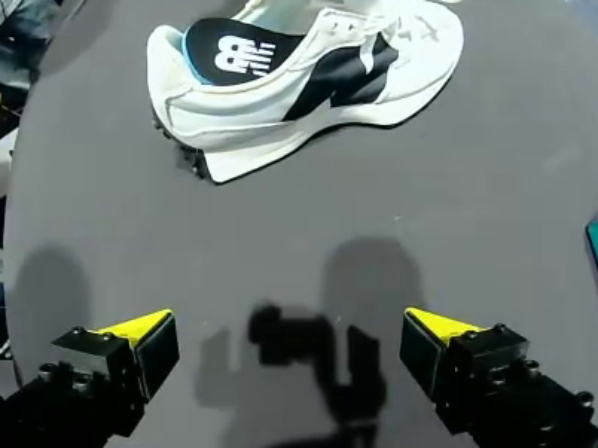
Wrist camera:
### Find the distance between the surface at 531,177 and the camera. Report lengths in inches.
9.3 in

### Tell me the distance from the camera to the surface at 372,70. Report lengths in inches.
8.0 in

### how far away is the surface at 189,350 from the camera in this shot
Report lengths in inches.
8.5 in

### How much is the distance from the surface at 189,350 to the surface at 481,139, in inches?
12.1 in

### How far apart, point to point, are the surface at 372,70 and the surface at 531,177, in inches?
7.2 in

